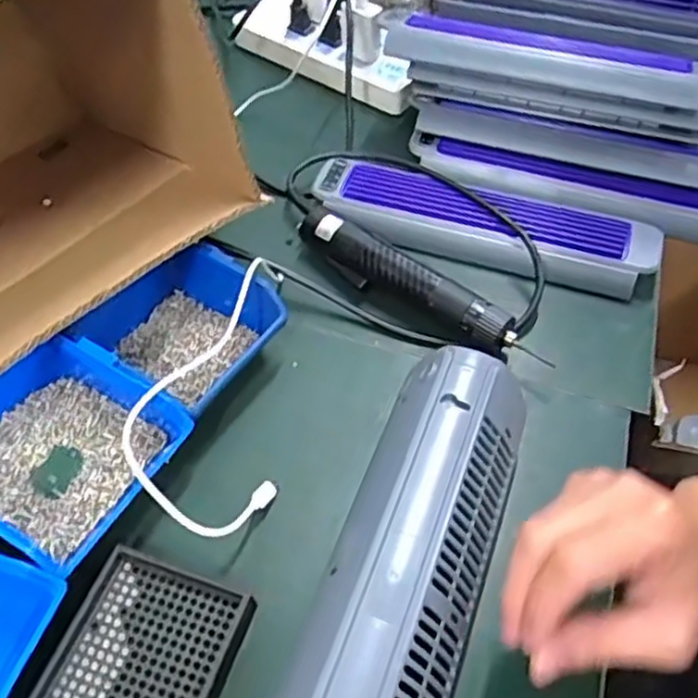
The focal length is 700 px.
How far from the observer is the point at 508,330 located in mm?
522

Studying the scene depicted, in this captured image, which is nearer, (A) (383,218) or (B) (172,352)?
(B) (172,352)

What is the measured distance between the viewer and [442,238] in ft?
1.965

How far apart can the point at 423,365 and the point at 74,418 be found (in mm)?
240

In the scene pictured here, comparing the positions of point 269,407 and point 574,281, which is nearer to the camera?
point 269,407

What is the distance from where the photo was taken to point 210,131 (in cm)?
51.0

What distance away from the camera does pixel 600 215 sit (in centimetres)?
60.4

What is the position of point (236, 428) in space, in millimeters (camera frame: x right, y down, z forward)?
(-80, 56, 511)

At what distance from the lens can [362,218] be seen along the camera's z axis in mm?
606

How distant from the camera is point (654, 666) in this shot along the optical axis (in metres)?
0.323

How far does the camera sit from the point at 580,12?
608 mm

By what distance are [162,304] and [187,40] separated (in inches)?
8.13

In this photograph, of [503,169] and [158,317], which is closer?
[158,317]

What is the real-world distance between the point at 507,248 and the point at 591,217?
0.086m

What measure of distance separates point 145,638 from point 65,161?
1.427 feet

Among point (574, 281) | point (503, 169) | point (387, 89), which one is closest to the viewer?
point (574, 281)

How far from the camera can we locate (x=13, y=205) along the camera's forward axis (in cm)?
60.0

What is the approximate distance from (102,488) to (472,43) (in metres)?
0.474

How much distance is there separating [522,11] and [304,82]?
0.255 meters

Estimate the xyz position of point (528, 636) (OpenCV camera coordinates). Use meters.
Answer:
(0.084, 0.134, 0.333)

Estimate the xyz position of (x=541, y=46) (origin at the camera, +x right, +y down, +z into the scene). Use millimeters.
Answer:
(172, -272, 605)

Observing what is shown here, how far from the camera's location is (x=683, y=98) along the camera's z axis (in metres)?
0.564

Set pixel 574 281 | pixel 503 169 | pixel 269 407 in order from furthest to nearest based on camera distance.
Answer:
pixel 503 169, pixel 574 281, pixel 269 407
